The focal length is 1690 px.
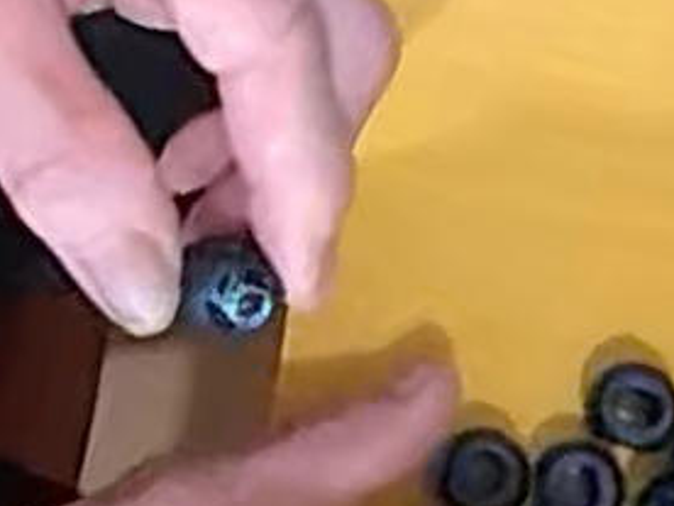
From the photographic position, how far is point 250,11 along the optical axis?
0.250 m

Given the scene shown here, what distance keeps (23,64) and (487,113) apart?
4.60 inches

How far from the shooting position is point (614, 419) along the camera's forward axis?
0.319 meters

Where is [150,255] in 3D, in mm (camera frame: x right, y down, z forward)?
(-29, 0, 261)

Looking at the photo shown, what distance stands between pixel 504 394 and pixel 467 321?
16mm

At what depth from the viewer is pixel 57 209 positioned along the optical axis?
0.853 ft

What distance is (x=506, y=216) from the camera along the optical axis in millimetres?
335

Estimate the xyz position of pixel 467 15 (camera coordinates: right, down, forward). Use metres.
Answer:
(0.027, -0.048, 0.342)

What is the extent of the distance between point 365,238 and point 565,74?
52 mm

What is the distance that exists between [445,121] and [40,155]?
4.24 inches

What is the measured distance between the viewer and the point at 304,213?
261 mm

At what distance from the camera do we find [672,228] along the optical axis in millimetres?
332

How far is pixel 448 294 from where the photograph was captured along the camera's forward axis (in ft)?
1.094

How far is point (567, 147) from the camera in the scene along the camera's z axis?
336mm

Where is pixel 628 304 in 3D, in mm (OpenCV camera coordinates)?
(58, 10, 331)

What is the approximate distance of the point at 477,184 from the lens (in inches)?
13.27

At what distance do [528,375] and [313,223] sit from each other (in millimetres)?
85

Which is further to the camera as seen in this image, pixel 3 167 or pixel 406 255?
pixel 406 255

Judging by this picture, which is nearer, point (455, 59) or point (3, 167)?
point (3, 167)
